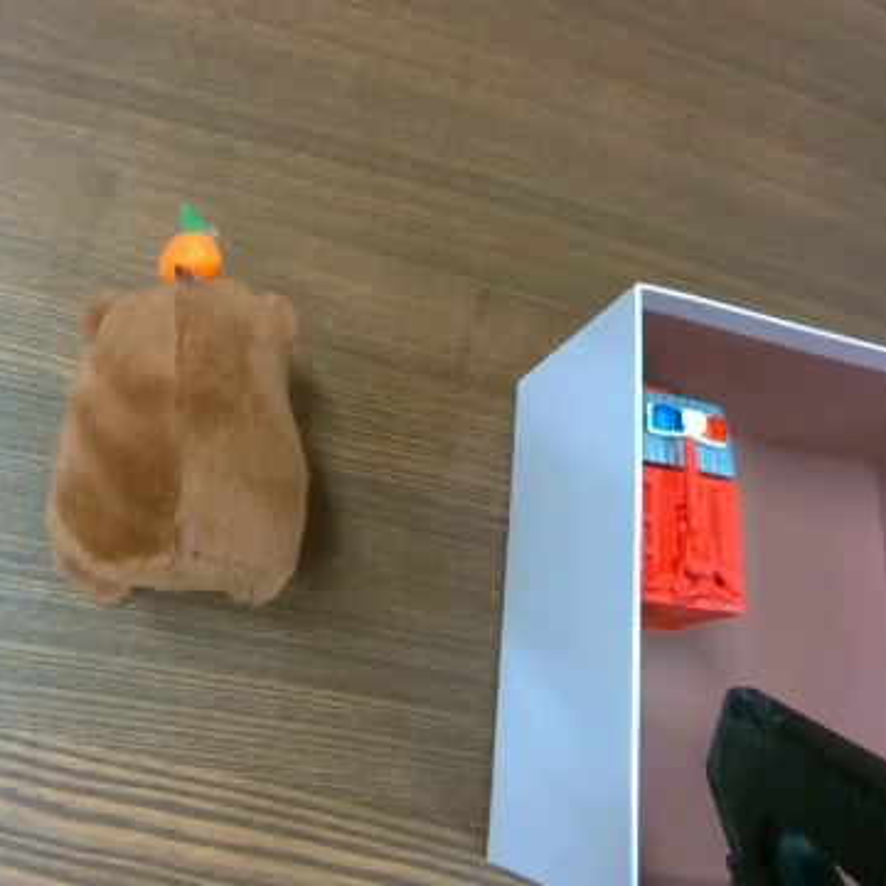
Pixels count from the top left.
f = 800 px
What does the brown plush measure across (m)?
0.069 m.
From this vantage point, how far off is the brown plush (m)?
0.219 m.
